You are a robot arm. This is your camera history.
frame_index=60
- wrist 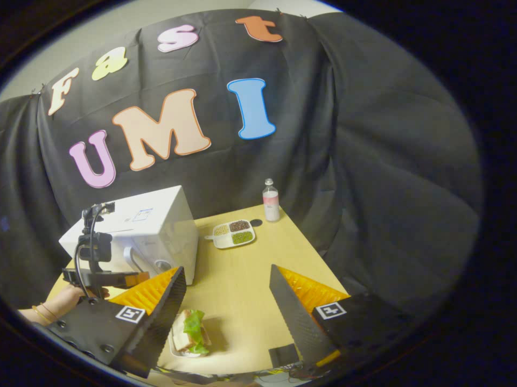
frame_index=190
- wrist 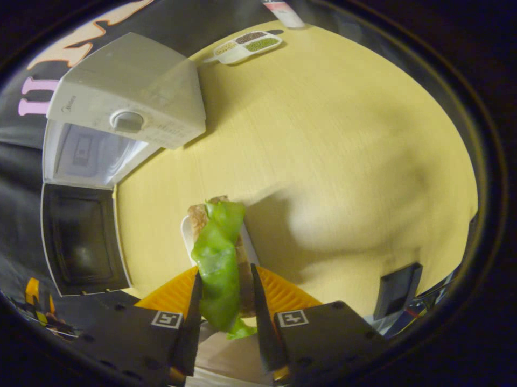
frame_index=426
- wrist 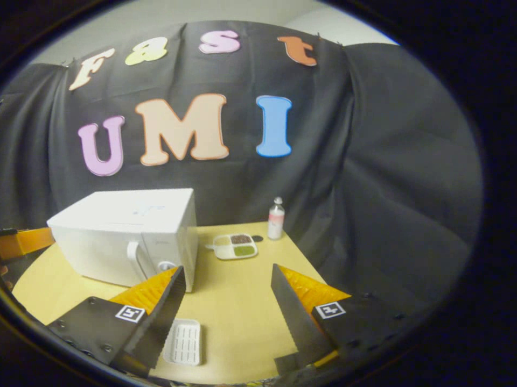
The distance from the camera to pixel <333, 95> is 666 millimeters.
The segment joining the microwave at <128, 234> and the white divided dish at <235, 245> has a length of 414 millimeters.
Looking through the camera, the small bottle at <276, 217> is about 657 millimeters away.
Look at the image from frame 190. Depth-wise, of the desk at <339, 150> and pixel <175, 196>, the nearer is the desk at <339, 150>.
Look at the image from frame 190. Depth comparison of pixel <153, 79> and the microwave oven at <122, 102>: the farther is pixel <153, 79>.
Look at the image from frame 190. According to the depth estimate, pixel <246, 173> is 240 millimeters from the camera.
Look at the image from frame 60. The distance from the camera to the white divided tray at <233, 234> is 635 millimeters.
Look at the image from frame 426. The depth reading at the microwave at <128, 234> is 265 millimeters.
